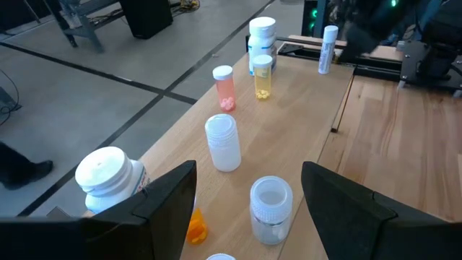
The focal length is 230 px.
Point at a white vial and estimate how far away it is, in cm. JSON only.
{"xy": [220, 123], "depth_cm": 23.4}
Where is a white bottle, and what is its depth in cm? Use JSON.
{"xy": [111, 176], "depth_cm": 17.4}
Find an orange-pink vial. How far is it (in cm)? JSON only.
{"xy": [221, 72], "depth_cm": 30.6}
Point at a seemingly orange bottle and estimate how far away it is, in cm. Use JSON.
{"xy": [198, 231], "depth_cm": 21.2}
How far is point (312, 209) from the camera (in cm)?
9.6
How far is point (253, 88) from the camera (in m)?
0.378
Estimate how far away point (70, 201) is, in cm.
145.8
